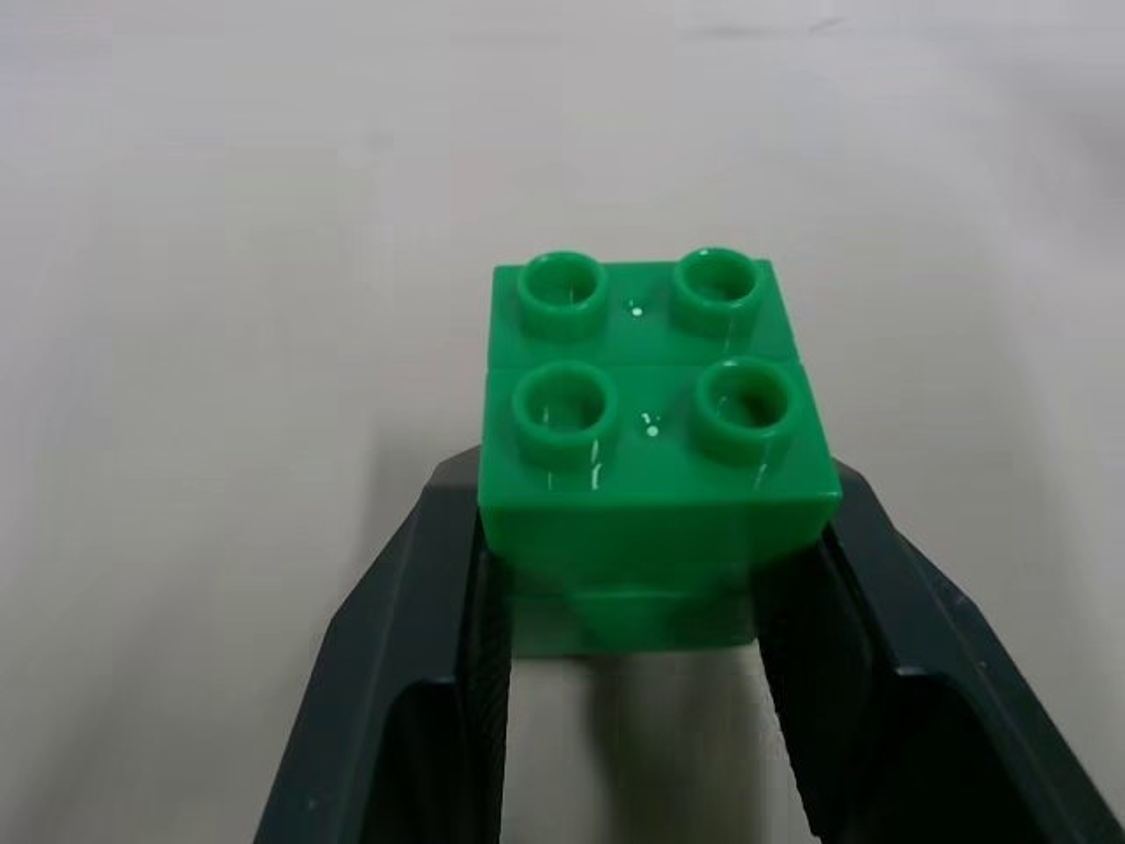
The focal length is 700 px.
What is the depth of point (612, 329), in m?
0.078
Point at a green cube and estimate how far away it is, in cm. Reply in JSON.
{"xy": [658, 466], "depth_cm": 6.7}
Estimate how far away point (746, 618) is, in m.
0.083
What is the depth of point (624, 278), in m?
0.082
